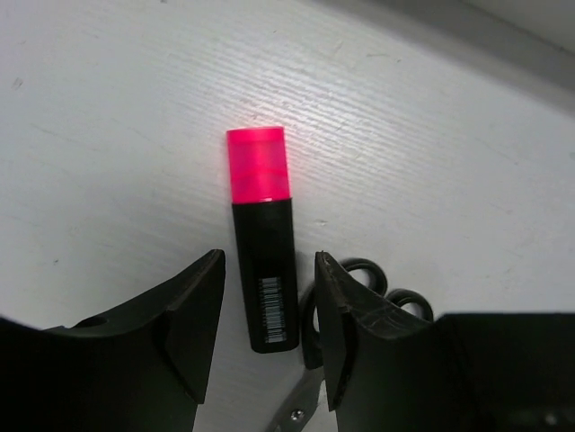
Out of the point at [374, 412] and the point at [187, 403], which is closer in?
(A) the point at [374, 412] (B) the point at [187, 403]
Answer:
A
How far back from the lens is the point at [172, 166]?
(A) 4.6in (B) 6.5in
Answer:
B
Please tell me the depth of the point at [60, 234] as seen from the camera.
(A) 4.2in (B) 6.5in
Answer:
B
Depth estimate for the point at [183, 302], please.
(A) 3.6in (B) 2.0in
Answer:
A
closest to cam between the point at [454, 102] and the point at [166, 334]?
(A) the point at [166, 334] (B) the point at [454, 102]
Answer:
A
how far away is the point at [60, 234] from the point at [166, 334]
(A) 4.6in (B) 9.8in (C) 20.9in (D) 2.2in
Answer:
A
